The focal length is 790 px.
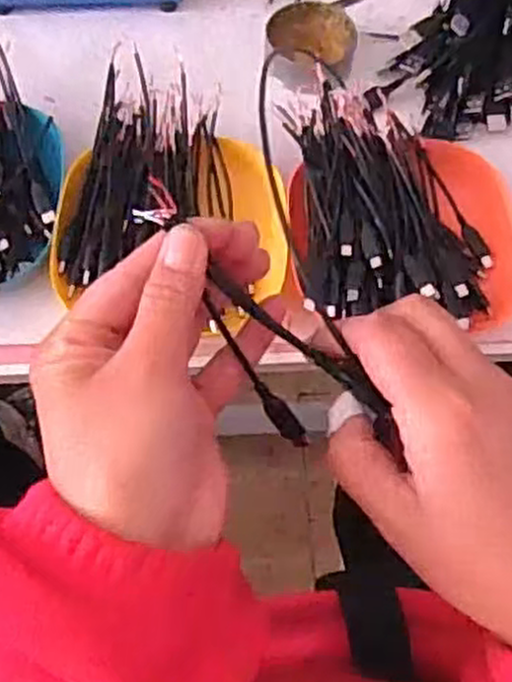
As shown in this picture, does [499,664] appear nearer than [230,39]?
Yes

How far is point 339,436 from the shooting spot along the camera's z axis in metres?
0.308

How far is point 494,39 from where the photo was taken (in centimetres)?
54.0

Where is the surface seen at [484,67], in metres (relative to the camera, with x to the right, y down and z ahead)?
(0.158, -0.189, 0.536)

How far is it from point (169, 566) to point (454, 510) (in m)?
0.096

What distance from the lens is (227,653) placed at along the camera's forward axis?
26.3cm

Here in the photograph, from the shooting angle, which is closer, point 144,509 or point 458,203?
point 144,509

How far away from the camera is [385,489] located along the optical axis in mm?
294

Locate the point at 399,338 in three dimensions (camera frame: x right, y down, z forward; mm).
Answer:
(52, -1, 289)

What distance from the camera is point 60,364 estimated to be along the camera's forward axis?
0.285 m

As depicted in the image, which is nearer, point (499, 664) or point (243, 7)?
point (499, 664)

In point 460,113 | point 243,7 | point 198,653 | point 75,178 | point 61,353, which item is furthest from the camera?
point 243,7

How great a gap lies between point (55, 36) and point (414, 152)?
0.279m

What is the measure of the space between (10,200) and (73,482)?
267mm

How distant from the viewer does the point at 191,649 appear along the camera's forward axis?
9.87 inches

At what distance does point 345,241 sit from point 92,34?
0.269 meters

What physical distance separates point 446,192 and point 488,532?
273mm

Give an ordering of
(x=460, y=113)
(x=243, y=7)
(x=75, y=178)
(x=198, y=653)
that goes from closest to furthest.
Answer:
1. (x=198, y=653)
2. (x=75, y=178)
3. (x=460, y=113)
4. (x=243, y=7)

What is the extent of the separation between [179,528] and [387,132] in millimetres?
310

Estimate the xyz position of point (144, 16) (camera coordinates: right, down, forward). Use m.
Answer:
(-0.085, -0.247, 0.581)

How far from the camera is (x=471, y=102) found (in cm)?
52.6

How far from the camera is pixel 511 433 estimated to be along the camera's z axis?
27.5 centimetres

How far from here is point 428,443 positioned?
0.893 feet
